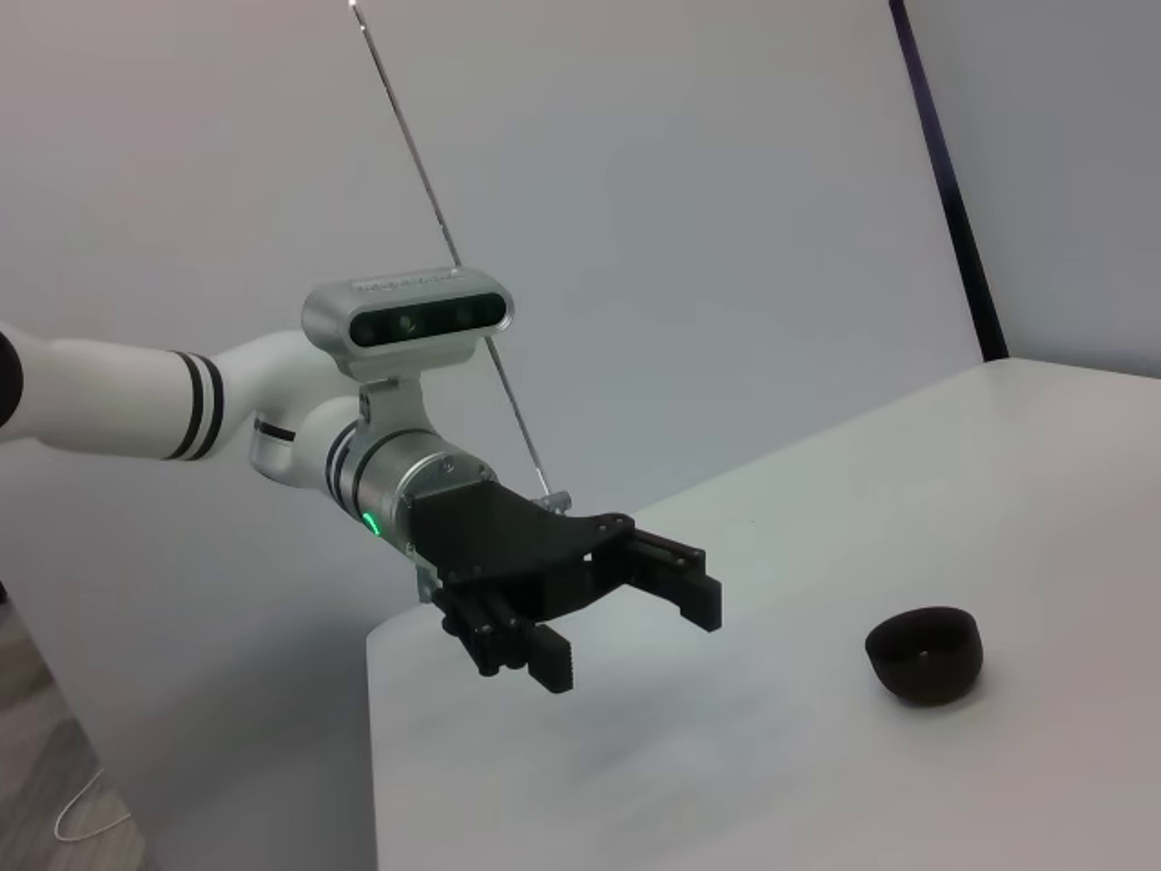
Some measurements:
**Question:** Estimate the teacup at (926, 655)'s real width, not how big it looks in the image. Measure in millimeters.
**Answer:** 50 millimeters

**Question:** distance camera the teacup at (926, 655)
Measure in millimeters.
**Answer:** The teacup at (926, 655) sits about 514 millimeters away.

